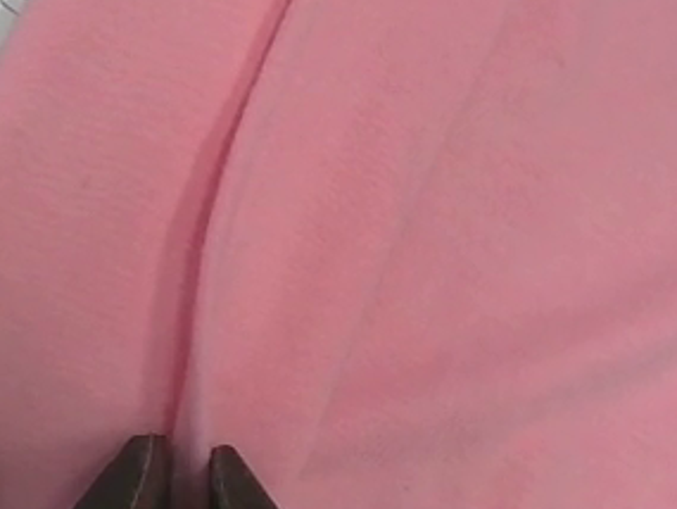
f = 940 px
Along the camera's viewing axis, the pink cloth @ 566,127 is 19.2 cm out.
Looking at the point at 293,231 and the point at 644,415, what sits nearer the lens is the point at 293,231.
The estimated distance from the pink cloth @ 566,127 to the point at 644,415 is 6.1 cm.
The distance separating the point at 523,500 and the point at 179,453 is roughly 7.2 cm.
